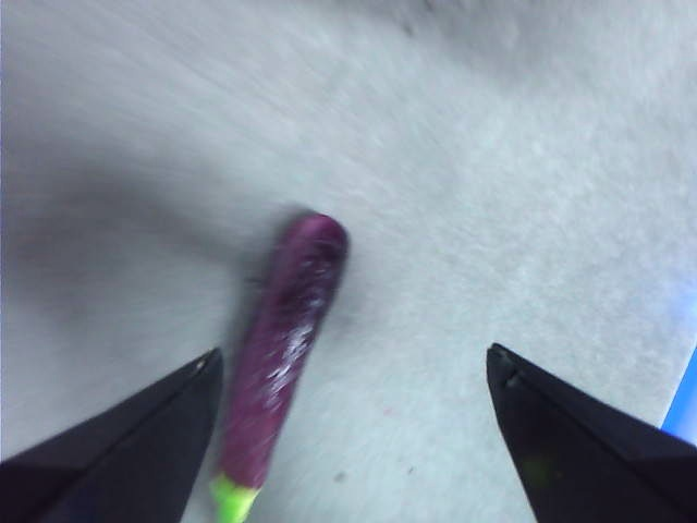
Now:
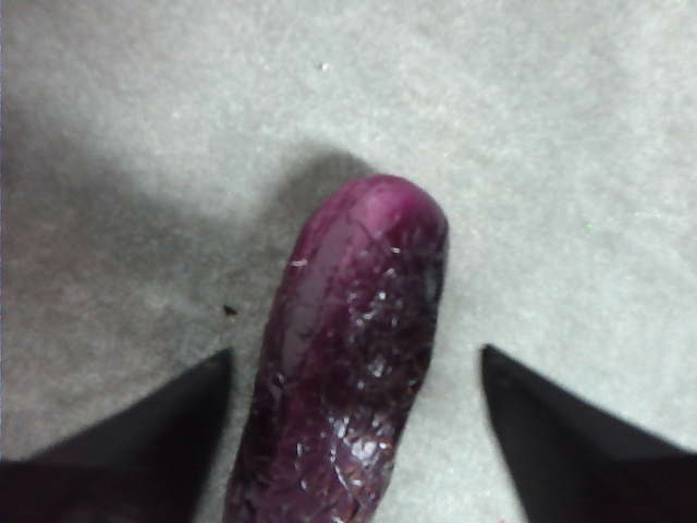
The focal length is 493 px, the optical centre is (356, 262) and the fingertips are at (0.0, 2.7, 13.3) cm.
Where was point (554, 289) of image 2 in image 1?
[419, 282]
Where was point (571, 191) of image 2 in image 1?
[428, 233]
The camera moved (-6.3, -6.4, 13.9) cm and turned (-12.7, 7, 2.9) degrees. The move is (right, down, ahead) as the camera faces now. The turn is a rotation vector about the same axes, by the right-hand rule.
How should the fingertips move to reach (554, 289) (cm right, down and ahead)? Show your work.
In image 1: (419, 282)
Lens distortion: small
Corrected for the turn = (419, 282) rotated by (12.7, -7, -2.9) degrees = (357, 170)
Parallax in x = 357 - 554 = -197 px
Pixels from centre = 357 - 356 = 1 px
Depth = (focal length · move right - pixels from centre · move ahead) / parallax = (493 · (-6.3) - 1 · 13.9) / (-197) = (-3105.9 - 13.9) / (-197) = -3119.8 / (-197) = 15.8 cm
Right of the camera = (x - centre x) · depth / focal length = (554 - 356) · 15.8 / 493 = 6.3 cm
Down from the camera = (y - centre y) · depth / focal length = (289 - 262) · 15.8 / 493 = 0.9 cm
From the fingertips = (right, down, depth) - fingertips = (6.3, 0.9, 15.8) - (0.0, 2.7, 13.3) = (6.3, -1.8, 2.5) cm
Between the fingers? no
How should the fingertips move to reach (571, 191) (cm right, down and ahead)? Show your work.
In image 1: (428, 233)
Lens distortion: small
Corrected for the turn = (428, 233) rotated by (12.7, -7, -2.9) degrees = (364, 119)
Parallax in x = 364 - 571 = -207 px
Pixels from centre = 364 - 356 = 8 px
Depth = (focal length · move right - pixels from centre · move ahead) / parallax = (493 · (-6.3) - 8 · 13.9) / (-207) = (-3105.9 - 111.2) / (-207) = -3217.1 / (-207) = 15.5 cm
Right of the camera = (x - centre x) · depth / focal length = (571 - 356) · 15.5 / 493 = 6.8 cm
Down from the camera = (y - centre y) · depth / focal length = (191 - 262) · 15.5 / 493 = -2.2 cm
From the fingertips = (right, down, depth) - fingertips = (6.8, -2.2, 15.5) - (0.0, 2.7, 13.3) = (6.8, -4.9, 2.2) cm
Between the fingers? no
